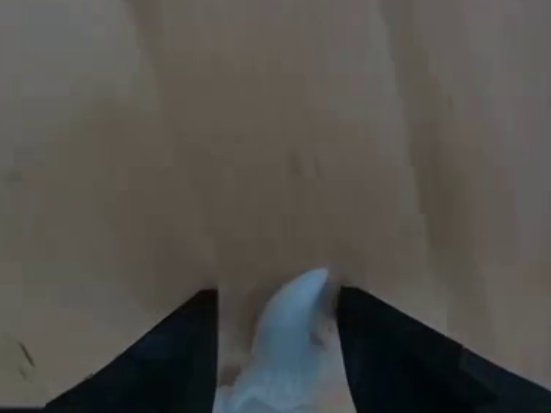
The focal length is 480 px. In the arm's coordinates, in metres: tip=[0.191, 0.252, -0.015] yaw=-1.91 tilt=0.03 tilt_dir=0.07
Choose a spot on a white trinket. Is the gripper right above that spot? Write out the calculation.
White trinket: pixel (282, 360)
Where the gripper would land: (283, 304)
Error right in the picture ≈ -0.001 m
Error up in the picture ≈ -0.009 m
Picture right, in the arm's axes = (cos(yaw), sin(yaw)) = (cos(-1.91), sin(-1.91)) = (-0.333, -0.943)
Picture up, in the arm's axes = (-sin(yaw), cos(yaw)) = (0.943, -0.333)
Move = error right · picture right + error up · picture up = -0.001 · (-0.333, -0.943) + (-0.009) · (0.943, -0.333) = (-0.008, 0.004) m
Target = tip + move = (0.191, 0.252) + (-0.008, 0.004) = (0.183, 0.256) m
Distance to move = √((-0.008)² + 0.004²) = 0.009 m
Lined up (within 0.02 m)? 0.009 < 0.02, so yes
